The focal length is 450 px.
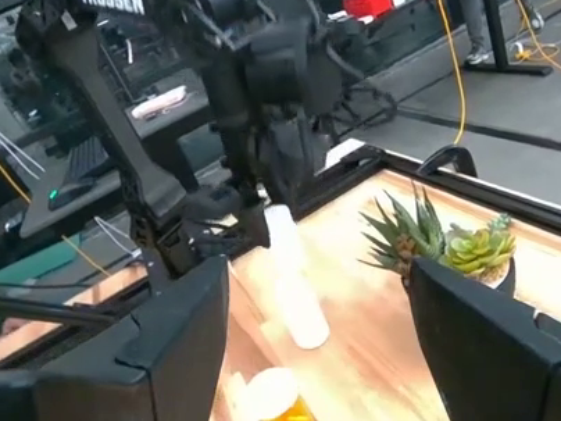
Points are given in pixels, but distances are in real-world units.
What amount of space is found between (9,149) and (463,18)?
11.764 feet

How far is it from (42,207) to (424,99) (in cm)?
279.9

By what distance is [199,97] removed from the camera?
1176 mm

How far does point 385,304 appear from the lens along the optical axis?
1.632 feet

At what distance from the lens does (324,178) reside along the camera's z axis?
0.786 meters

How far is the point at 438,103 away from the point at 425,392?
117.87 inches

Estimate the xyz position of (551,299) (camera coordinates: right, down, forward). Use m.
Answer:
(0.252, 0.083, 0.416)

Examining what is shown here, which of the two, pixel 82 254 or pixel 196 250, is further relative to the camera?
pixel 82 254

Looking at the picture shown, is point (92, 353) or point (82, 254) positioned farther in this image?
point (82, 254)

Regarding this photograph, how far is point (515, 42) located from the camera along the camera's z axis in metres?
3.270

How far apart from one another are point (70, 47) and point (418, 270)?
545 millimetres

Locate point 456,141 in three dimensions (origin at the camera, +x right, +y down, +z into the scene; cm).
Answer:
(98.7, -39.1, 250.2)

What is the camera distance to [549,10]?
3.564m

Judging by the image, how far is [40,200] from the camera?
1190 millimetres

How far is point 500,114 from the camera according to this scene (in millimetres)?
2596

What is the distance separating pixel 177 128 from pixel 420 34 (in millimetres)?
3078

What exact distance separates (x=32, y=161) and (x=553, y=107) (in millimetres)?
3491

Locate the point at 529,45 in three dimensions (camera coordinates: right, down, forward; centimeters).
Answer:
(179.7, -119.2, 316.6)

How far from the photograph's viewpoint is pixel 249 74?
1.303ft

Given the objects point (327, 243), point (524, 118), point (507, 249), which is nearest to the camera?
point (507, 249)

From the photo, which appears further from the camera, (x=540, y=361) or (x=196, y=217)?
(x=196, y=217)

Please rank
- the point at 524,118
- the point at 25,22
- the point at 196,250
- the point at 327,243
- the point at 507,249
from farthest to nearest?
the point at 524,118 → the point at 196,250 → the point at 327,243 → the point at 25,22 → the point at 507,249

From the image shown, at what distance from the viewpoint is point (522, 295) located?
434 millimetres
